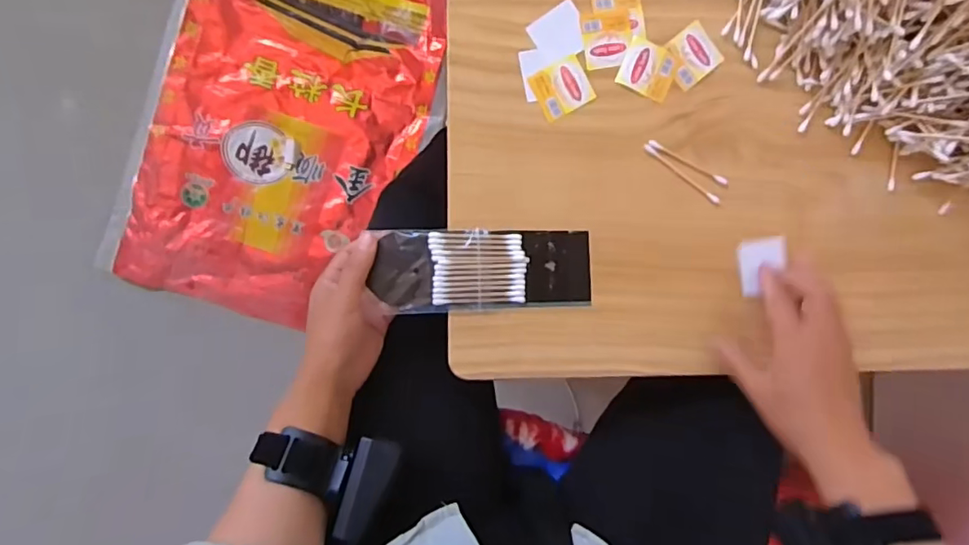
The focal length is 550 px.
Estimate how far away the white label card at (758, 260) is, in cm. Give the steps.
Edges: (758, 238), (758, 296)
Real size ≈ 4.8 cm
Apparent size = 296 − 238 = 58 px
Distance = focal length × real size ÷ apparent size = 550 × 4.8 ÷ 58 = 45.5 cm
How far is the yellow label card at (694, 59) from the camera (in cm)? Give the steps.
Edges: (674, 81), (718, 48)
Real size ≈ 4.3 cm
Apparent size = √((718 − 674)² + (81 − 48)²) = 55 px
Distance = focal length × real size ÷ apparent size = 550 × 4.3 ÷ 55 = 43.0 cm
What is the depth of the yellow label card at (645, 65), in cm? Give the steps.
Edges: (622, 58), (673, 81)
Real size ≈ 4.4 cm
Apparent size = √((673 − 622)² + (81 − 58)²) = 56 px
Distance = focal length × real size ÷ apparent size = 550 × 4.4 ÷ 56 = 43.2 cm
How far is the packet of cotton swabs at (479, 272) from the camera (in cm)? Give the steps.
Edges: (368, 273), (591, 273)
Real size ≈ 17.5 cm
Apparent size = 591 − 368 = 223 px
Distance = focal length × real size ÷ apparent size = 550 × 17.5 ÷ 223 = 43.2 cm
